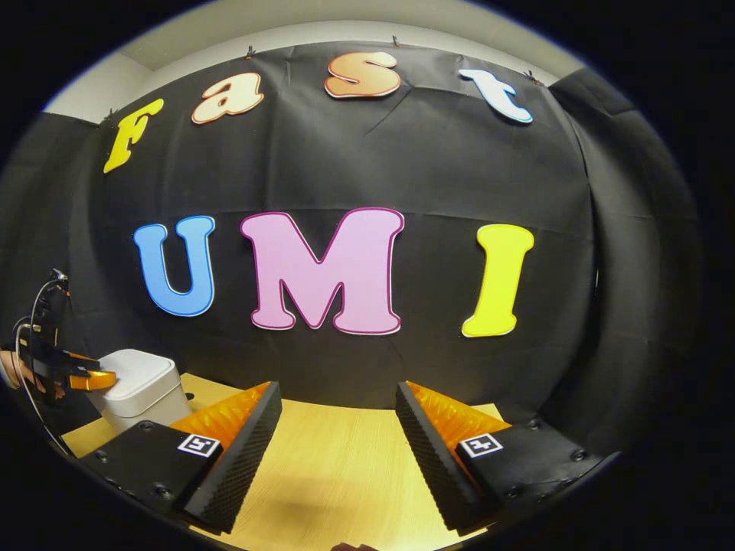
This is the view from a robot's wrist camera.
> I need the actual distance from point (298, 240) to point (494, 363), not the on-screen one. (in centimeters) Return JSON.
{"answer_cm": 72.4}
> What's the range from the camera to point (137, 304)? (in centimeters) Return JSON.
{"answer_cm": 62.8}
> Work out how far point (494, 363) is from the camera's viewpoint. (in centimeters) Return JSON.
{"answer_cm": 66.4}
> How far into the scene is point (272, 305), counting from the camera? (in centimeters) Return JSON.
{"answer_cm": 61.5}
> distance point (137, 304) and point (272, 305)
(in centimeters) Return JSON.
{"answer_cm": 64.0}
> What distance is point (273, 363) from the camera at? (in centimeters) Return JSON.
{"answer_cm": 67.5}
